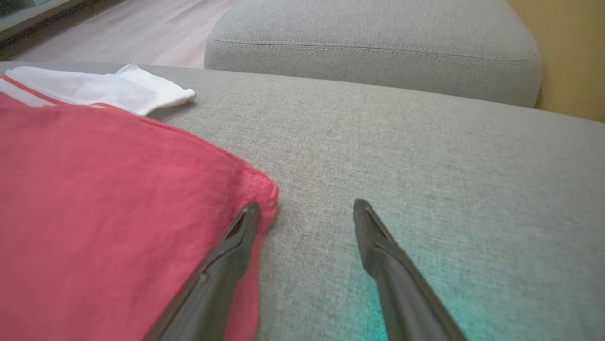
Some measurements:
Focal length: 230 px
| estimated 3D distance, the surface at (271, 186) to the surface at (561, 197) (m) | 0.155 |
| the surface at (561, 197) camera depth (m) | 0.118 |
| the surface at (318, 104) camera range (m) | 0.182 |
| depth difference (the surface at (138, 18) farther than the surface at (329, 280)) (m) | 1.357 |
